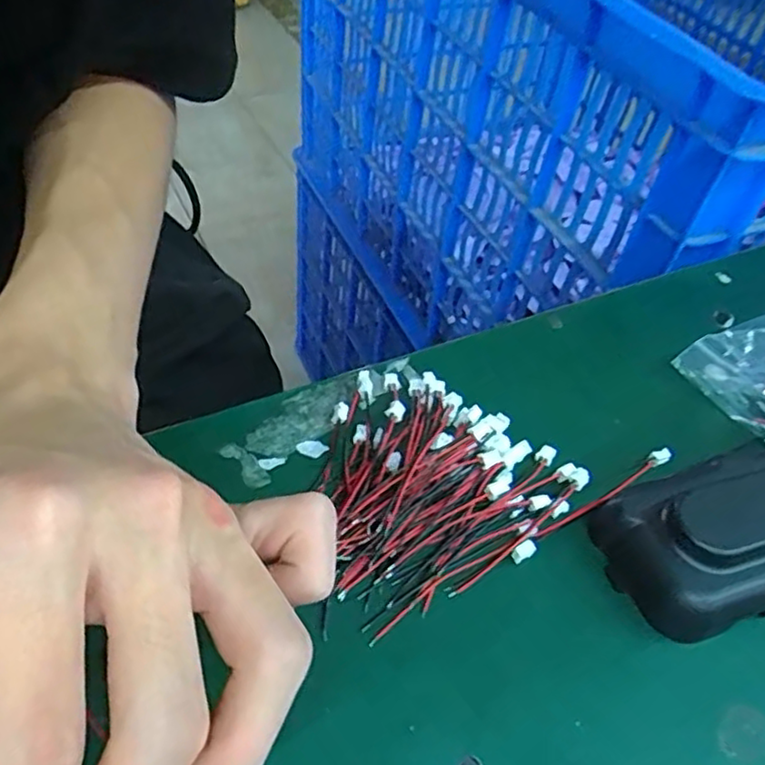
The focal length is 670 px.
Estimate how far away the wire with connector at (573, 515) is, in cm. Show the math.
Edge pixels: (453, 596), (670, 450)
Actual span ≈ 9.1 cm
Apparent span = sqrt((670 - 453)^2 + (596 - 450)^2) = 262 px
Distance from the camera = focal length * actual span / apparent span = 670 * 9.1 / 262 = 23.3 cm
